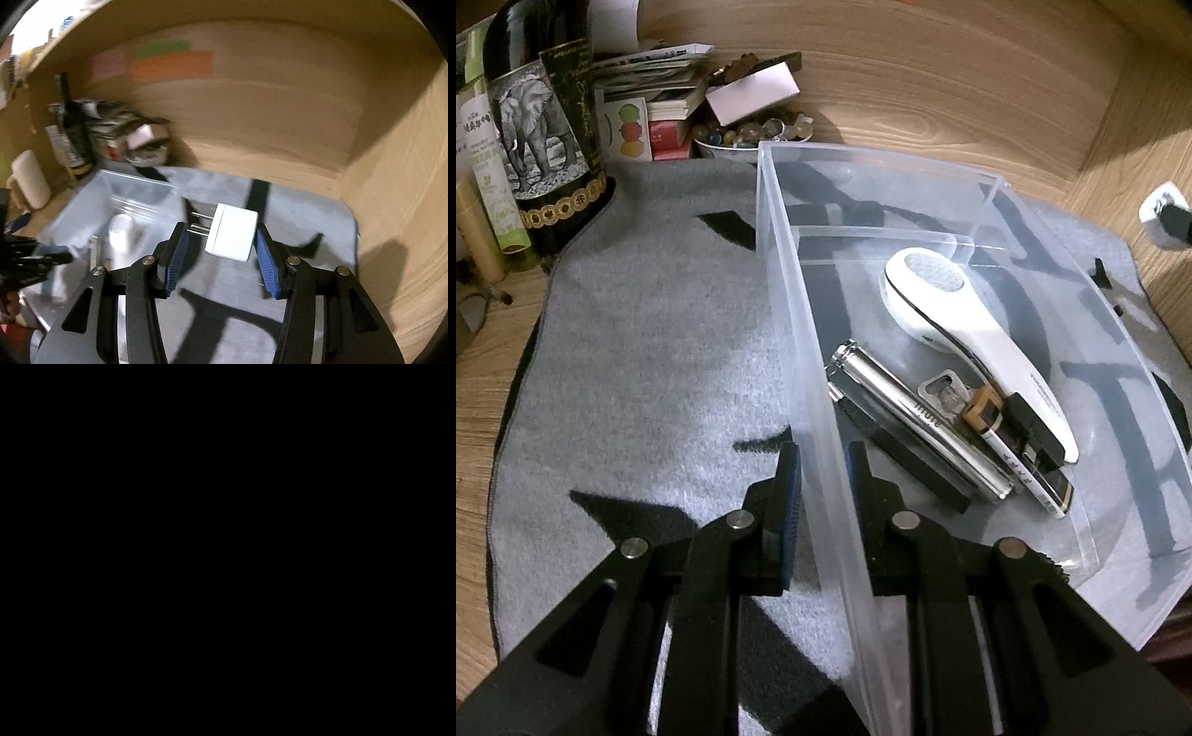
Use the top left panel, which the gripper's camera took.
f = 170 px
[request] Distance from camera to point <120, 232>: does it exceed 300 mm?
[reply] No.
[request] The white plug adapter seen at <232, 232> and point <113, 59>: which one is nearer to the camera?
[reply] The white plug adapter seen at <232, 232>.
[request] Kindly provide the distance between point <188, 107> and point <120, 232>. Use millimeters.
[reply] 290 mm.
